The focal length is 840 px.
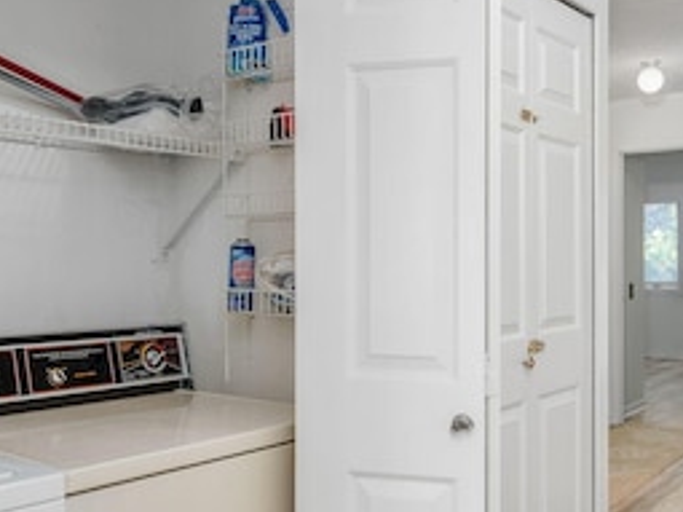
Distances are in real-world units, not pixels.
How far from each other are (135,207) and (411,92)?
40.9 inches

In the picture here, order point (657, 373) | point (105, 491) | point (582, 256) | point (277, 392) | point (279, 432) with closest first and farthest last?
point (105, 491) → point (279, 432) → point (277, 392) → point (582, 256) → point (657, 373)

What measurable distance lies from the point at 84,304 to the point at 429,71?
3.82 feet

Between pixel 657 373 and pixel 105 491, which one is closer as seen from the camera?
pixel 105 491

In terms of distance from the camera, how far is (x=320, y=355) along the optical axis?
1672mm

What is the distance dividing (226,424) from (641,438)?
4534 millimetres

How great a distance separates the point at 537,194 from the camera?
8.07ft

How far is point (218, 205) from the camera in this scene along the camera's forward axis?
2.32 meters

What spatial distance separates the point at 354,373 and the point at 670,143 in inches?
193

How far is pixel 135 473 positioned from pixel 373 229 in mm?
627

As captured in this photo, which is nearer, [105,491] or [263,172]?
[105,491]

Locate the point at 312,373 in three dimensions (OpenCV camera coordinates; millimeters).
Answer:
(-56, 238, 1678)

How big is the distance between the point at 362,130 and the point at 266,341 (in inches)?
29.8

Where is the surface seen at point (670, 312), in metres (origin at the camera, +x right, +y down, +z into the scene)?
(4.02, 0.69, 9.95)

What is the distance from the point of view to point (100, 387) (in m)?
2.07

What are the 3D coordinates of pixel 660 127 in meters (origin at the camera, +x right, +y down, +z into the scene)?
(2.30, -0.92, 5.93)

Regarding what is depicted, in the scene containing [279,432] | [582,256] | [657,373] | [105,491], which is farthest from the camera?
[657,373]

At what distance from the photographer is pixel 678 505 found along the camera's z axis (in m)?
4.09

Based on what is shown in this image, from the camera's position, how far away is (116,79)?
2.36 m

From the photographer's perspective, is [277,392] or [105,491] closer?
[105,491]

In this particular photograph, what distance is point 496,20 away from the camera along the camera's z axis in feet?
5.12

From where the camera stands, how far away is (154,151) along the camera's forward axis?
218cm

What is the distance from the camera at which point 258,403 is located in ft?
6.67
